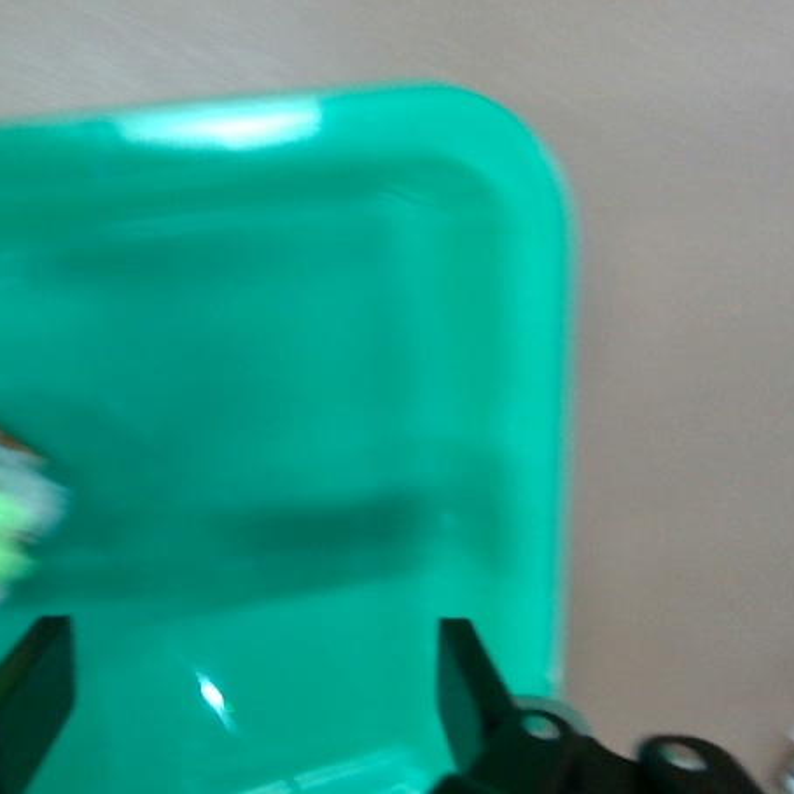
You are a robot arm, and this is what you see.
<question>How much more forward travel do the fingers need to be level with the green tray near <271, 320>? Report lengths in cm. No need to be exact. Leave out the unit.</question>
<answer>2</answer>
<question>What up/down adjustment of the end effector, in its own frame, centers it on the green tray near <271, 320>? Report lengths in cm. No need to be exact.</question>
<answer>8 up</answer>
